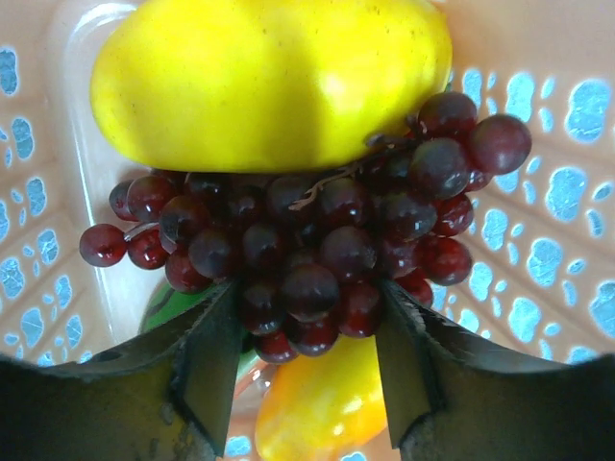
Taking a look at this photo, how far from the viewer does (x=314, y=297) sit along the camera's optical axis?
10.7 cm

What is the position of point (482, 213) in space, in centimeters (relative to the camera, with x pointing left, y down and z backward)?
(-6.1, -0.6, -13.4)

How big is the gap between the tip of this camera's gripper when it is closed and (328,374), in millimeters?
45

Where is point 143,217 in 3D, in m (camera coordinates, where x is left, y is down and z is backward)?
(0.063, -0.005, -0.138)

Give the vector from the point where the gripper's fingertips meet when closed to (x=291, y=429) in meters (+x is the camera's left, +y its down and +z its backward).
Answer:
(0.008, 0.073, -0.023)

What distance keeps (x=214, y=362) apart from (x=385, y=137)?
0.286 feet

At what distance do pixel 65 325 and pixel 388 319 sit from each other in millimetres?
146

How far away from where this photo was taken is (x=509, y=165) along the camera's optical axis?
108 mm

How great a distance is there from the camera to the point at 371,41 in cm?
10.6

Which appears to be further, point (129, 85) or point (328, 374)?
point (328, 374)

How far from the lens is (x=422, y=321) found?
0.091 m

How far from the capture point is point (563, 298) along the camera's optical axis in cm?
10.6

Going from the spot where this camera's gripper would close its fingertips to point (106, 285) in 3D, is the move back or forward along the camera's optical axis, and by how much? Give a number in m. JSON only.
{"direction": "forward", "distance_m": 0.035}

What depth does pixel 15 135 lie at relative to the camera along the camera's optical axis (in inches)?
5.01

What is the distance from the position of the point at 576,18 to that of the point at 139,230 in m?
0.149

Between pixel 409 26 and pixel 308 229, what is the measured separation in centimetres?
6.8

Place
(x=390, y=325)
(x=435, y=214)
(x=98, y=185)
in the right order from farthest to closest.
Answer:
(x=98, y=185) > (x=435, y=214) > (x=390, y=325)

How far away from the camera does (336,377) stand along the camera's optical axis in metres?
0.160

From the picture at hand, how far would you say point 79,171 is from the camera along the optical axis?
0.506ft

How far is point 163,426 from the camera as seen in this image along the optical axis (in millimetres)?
49

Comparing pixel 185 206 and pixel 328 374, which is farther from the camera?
pixel 328 374

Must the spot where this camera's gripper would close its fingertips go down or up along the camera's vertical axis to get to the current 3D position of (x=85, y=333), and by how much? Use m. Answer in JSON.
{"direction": "down", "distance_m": 0.031}

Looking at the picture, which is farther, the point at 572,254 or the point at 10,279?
the point at 10,279

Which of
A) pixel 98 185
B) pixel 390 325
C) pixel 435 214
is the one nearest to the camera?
pixel 390 325

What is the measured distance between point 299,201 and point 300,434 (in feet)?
0.375

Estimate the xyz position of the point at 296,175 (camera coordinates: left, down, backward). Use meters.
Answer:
(0.006, -0.019, -0.129)
